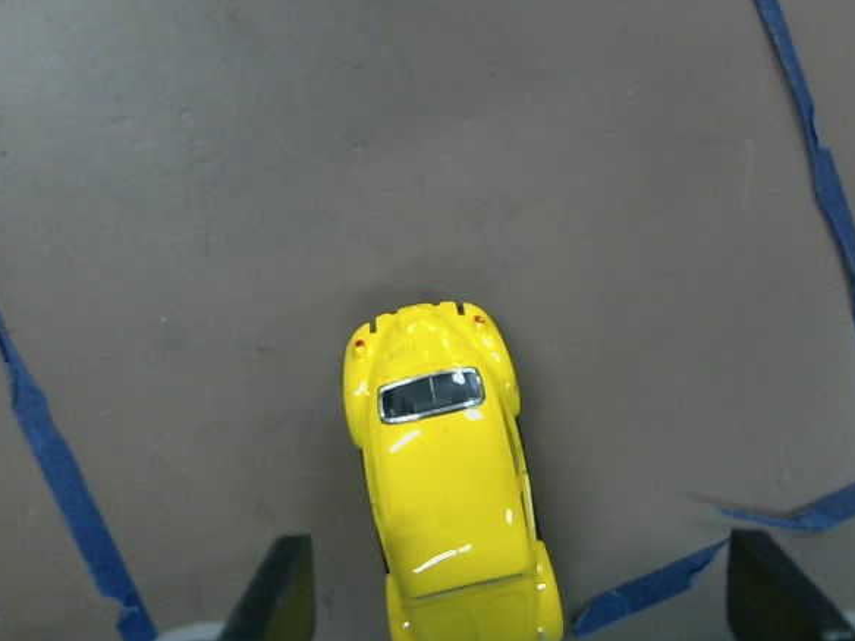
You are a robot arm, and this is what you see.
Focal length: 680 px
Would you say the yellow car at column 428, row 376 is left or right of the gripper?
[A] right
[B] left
B
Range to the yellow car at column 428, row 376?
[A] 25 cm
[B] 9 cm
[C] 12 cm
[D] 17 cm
D
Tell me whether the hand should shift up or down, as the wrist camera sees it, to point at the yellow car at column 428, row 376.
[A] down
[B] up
B
